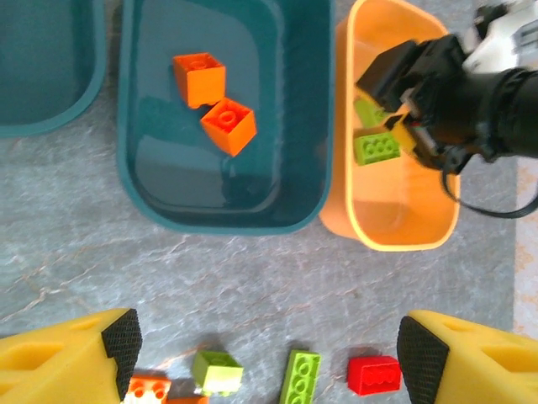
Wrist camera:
From the camera's view, the space between the green brick at (303, 364) and the orange lego at (200, 75) lies on which side of the green brick at (303, 364), left or right? Left
Printed on a clear overhead transparency and flipped over, which side of the orange lego at (200, 75) would the green brick at (303, 364) show up on, left or right? Left
A curtain is lowered over the photo from its top edge. Which of the green brick at (303, 364) or the orange lego at (200, 75) gets covered first? The orange lego
Going from the bottom of the image toward the top, which do you get to later: the green brick at (303, 364) or the orange lego at (200, 75)? The orange lego
